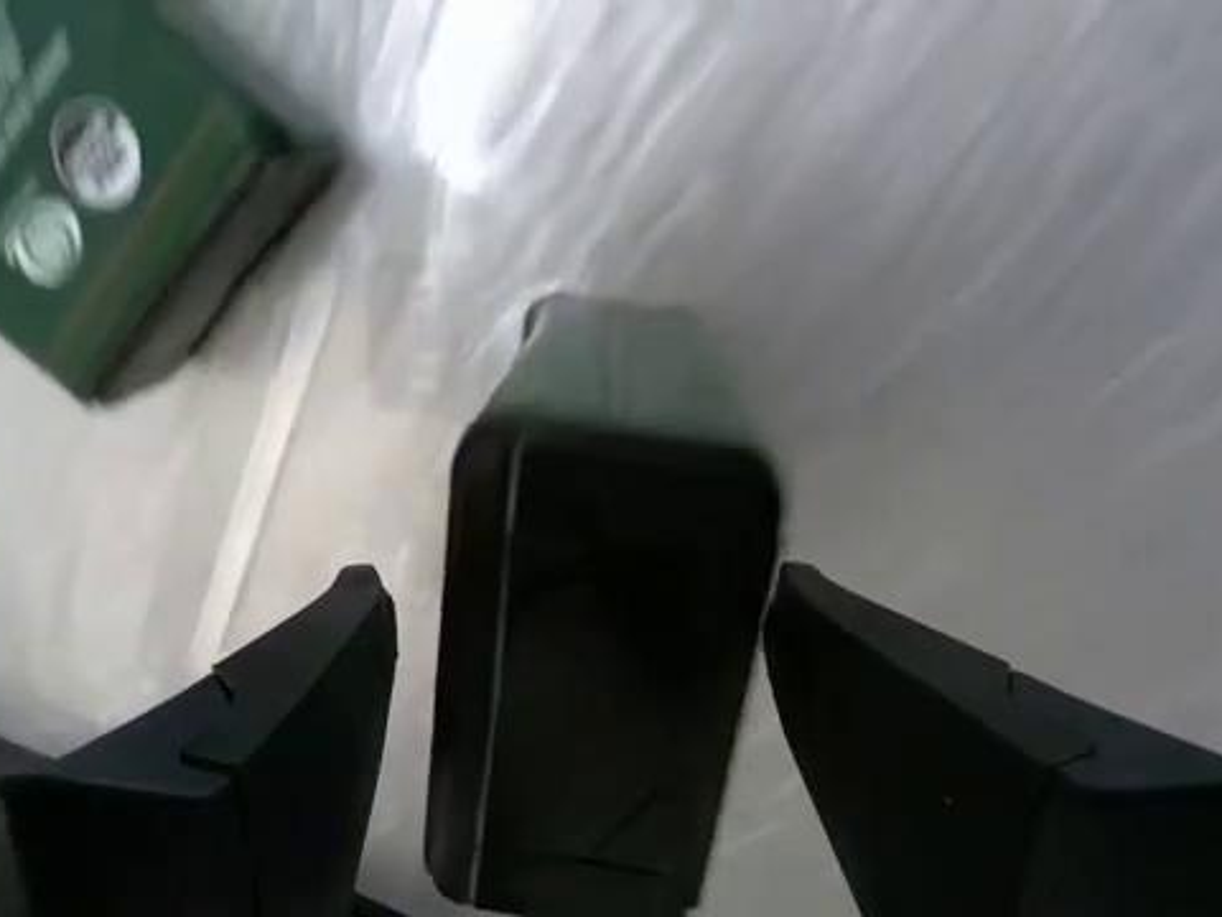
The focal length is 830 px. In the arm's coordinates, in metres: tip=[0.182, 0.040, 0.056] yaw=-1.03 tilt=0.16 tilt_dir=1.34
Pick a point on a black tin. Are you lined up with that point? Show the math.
Black tin: pixel (609, 635)
Going straight down, the gripper lands at: (576, 613)
Offset right in the picture ~ 0.004 m
Offset up in the picture ~ 0.005 m (measured parallel to the ground, though from here the point appears below the landing spot)
Picture right, in the arm's axes = (cos(yaw), sin(yaw)) = (cos(-1.03), sin(-1.03)) = (0.515, -0.857)
Picture up, in the arm's axes = (-sin(yaw), cos(yaw)) = (0.857, 0.515)
Move = offset right * picture right + offset up * picture up = 0.004 * (0.515, -0.857) + 0.005 * (0.857, 0.515) = (0.006, -0.001) m
New position = tip + move = (0.182, 0.040) + (0.006, -0.001) = (0.188, 0.039) m
Distance to move = sqrt(0.006**2 + (-0.001)**2) = 0.006 m
Lined up (within 0.02 m)? 0.006 < 0.02, so yes
